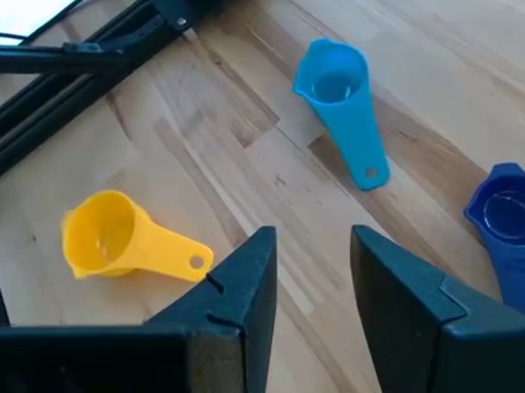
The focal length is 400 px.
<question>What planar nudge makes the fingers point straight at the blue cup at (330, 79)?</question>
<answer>36 mm to the right; 7 mm up.</answer>
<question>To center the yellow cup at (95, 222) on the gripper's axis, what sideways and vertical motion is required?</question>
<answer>177 mm to the left; 112 mm down.</answer>
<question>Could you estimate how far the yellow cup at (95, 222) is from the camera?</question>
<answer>359 mm.</answer>
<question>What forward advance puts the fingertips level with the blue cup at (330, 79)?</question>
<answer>280 mm.</answer>
